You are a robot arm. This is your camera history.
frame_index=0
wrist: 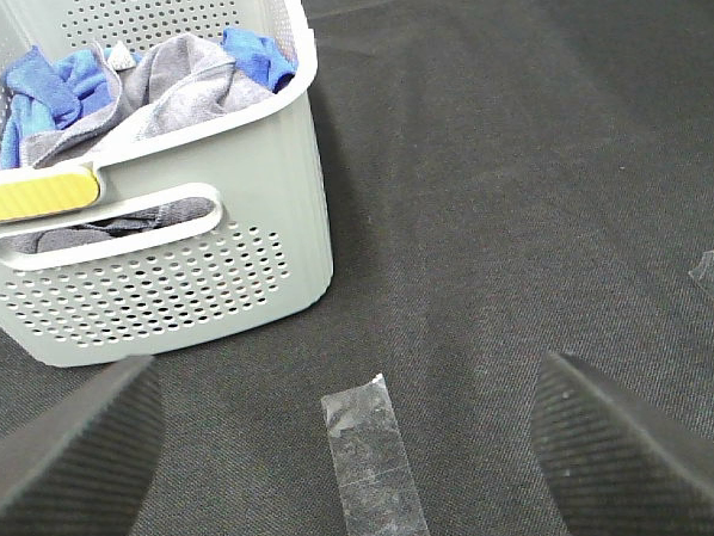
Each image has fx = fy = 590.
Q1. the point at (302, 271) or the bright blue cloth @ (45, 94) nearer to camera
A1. The point at (302, 271).

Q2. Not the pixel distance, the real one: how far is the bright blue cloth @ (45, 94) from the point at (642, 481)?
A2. 53 cm.

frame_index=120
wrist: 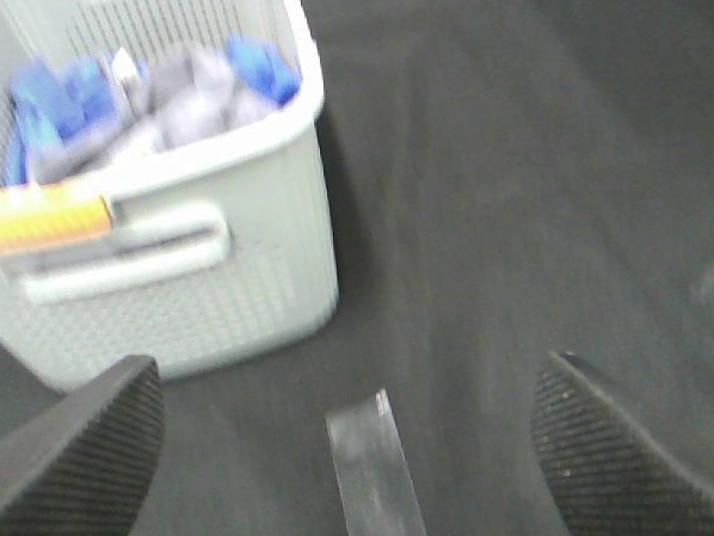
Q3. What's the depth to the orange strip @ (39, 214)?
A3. 28 cm.

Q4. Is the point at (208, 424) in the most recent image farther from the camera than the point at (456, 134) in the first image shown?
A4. No.

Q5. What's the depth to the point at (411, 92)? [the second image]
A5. 62 cm.

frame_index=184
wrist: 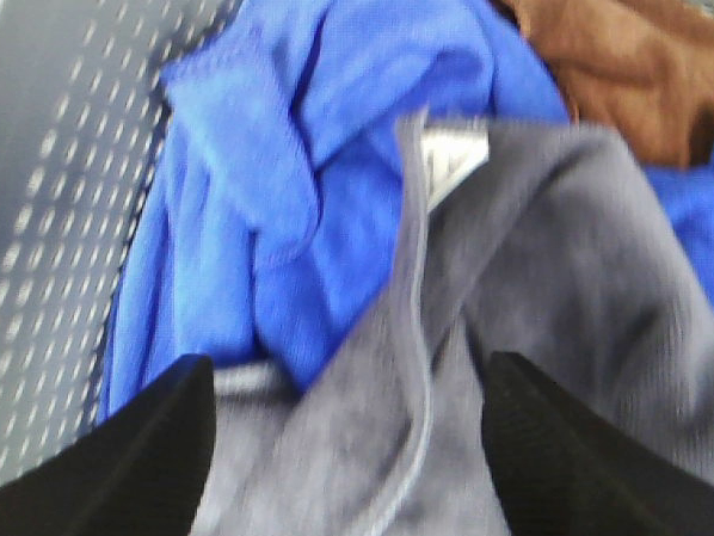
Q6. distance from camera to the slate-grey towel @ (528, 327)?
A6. 20 cm.

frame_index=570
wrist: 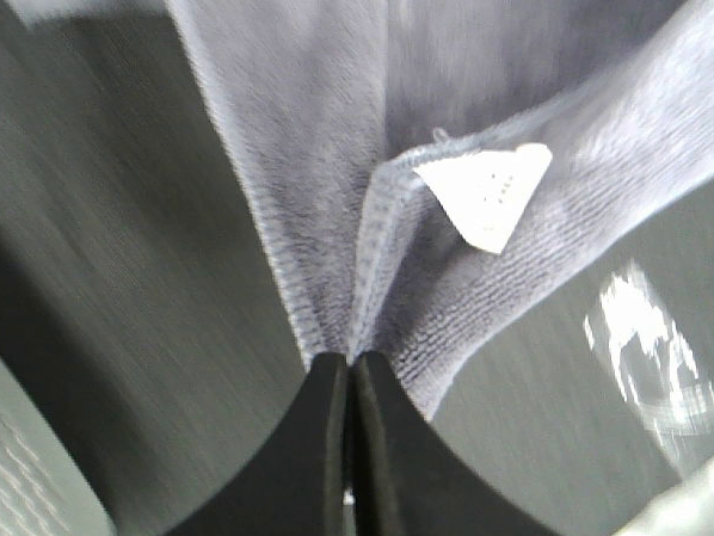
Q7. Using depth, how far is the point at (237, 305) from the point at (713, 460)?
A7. 29 cm.

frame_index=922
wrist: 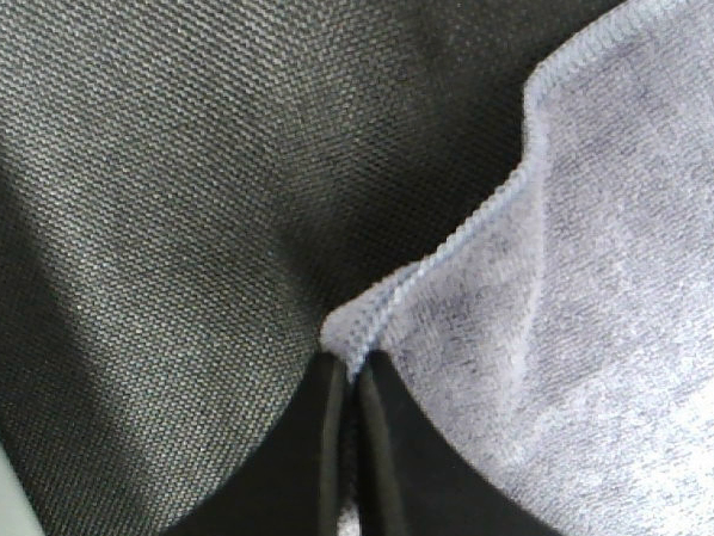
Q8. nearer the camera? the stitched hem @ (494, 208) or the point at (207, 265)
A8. The stitched hem @ (494, 208).

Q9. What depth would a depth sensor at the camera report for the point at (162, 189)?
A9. 14 cm.

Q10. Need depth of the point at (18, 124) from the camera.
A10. 14 cm.

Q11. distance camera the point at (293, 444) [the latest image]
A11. 8 cm.

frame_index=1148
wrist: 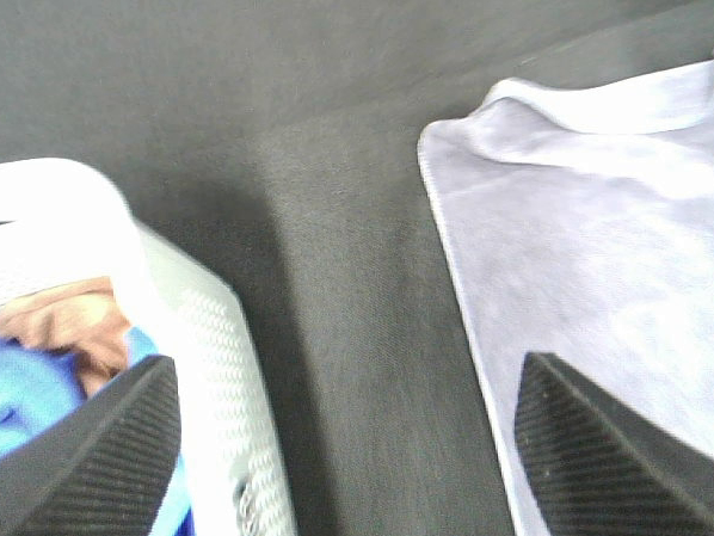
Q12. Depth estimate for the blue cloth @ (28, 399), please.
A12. 36 cm.

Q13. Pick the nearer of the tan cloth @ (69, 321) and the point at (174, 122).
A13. The tan cloth @ (69, 321).

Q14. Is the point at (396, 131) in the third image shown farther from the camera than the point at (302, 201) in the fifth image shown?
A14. Yes.

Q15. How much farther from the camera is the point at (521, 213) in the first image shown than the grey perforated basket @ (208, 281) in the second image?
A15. 13 cm.

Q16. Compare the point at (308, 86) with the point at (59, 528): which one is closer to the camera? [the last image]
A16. The point at (59, 528).

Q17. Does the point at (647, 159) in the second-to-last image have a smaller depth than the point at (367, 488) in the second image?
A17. Yes.

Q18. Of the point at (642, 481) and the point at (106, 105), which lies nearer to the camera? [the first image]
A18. The point at (642, 481).

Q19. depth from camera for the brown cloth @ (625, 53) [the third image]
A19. 24 cm.

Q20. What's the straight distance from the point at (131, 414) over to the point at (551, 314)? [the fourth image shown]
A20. 22 cm.

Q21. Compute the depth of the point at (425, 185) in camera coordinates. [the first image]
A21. 52 cm.

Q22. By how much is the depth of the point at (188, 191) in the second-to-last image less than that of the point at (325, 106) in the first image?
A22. 45 cm.

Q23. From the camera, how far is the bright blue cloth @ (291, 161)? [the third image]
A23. 19 cm.

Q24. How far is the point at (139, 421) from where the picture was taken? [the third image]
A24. 9 cm.

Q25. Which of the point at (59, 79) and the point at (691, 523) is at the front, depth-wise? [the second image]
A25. The point at (691, 523).

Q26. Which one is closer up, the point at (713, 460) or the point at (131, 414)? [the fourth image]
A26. The point at (131, 414).

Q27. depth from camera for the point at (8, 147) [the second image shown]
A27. 48 cm.

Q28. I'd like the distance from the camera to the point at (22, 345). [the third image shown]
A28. 17 cm.

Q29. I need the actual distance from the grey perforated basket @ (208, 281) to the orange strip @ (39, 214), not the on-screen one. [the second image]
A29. 11 cm.

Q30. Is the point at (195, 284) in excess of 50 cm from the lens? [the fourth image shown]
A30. No.

